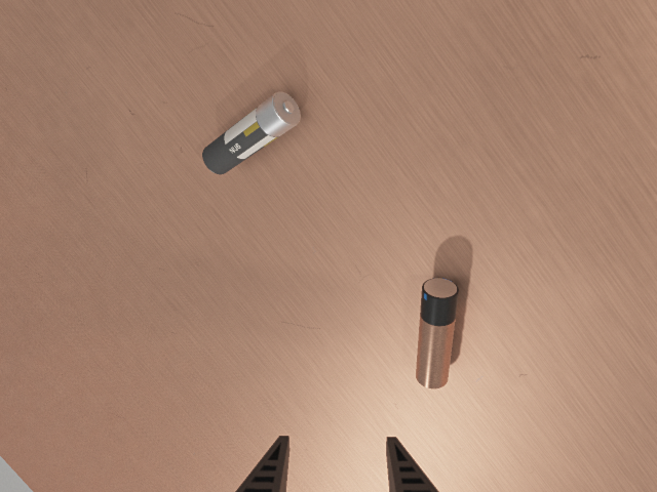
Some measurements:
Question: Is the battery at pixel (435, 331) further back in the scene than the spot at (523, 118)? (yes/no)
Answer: Yes.

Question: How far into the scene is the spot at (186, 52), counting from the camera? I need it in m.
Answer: 0.215

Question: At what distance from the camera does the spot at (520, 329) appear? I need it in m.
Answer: 0.200

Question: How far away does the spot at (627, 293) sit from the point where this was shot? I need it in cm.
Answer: 17.2

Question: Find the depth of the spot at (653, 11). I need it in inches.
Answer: 5.2

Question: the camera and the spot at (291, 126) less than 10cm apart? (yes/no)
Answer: No.

